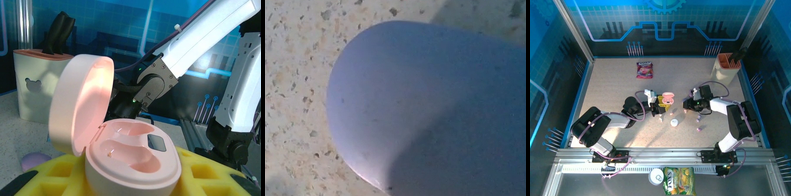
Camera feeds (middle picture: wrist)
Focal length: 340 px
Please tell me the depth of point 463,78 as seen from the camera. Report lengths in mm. Close to 69 millimeters.
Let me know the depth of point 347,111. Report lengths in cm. 8.4 centimeters or so.
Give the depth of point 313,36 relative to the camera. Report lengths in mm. 125 millimeters from the camera.
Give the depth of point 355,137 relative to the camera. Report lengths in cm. Looks like 8.3 centimeters.
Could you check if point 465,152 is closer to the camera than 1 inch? no
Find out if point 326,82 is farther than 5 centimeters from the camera yes
